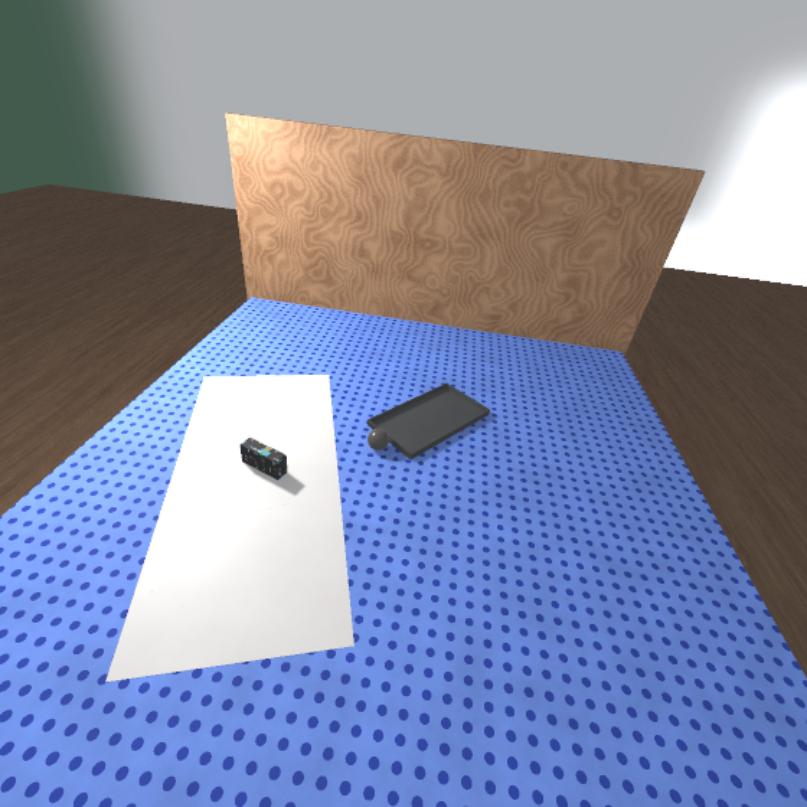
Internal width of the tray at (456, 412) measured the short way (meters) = 0.120 m
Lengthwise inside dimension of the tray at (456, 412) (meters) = 0.224 m
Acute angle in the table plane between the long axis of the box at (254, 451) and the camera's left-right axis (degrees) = 29 degrees
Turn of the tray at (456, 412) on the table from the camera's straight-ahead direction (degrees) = 43 degrees
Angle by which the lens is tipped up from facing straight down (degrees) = 55 degrees
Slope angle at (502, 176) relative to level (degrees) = 90 degrees
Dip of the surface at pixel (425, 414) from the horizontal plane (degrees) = 0 degrees
